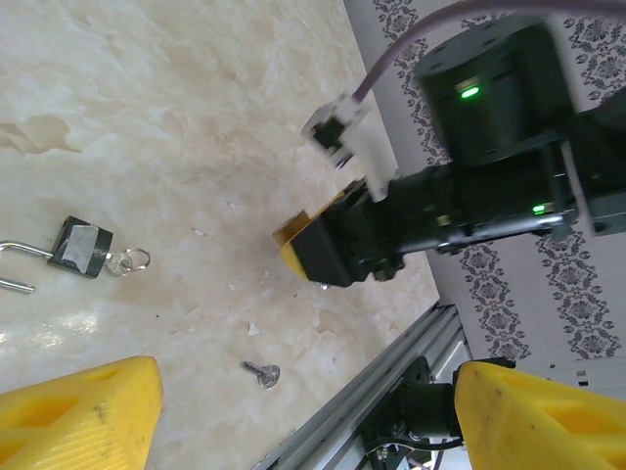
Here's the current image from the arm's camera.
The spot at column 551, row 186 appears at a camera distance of 21.6cm.
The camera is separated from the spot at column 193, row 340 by 29.3cm.
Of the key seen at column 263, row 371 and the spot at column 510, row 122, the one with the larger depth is the key seen at column 263, row 371.
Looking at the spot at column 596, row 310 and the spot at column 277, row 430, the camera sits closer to the spot at column 277, row 430.
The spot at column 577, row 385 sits 65.8cm from the camera.
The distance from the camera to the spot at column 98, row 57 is 29.4cm.
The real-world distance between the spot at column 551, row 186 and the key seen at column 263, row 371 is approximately 26.0cm.
